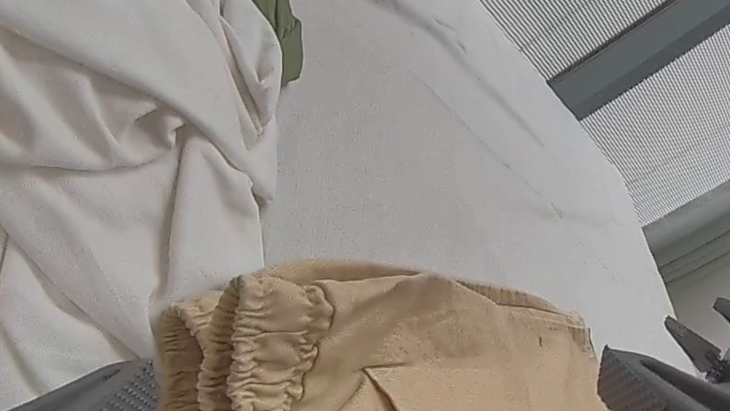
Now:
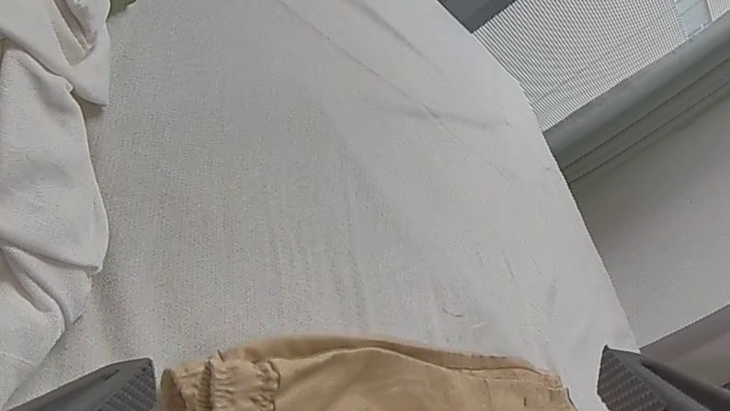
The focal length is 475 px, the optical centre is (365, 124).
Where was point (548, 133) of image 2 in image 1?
[646, 231]
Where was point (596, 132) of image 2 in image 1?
[693, 234]
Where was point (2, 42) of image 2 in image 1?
[185, 129]
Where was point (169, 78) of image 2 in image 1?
[330, 168]
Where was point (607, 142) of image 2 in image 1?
[704, 245]
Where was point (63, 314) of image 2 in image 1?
out of view
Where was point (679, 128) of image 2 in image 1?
out of view
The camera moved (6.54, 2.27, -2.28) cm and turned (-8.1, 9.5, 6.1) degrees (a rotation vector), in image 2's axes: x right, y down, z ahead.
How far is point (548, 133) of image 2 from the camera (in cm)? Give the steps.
Same point in image 1: (646, 231)
Lens distortion: too large to triangulate
Depth: about 182.3 cm
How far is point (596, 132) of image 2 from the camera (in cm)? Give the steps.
Same point in image 1: (693, 234)
Lens distortion: too large to triangulate
Depth: about 177.5 cm
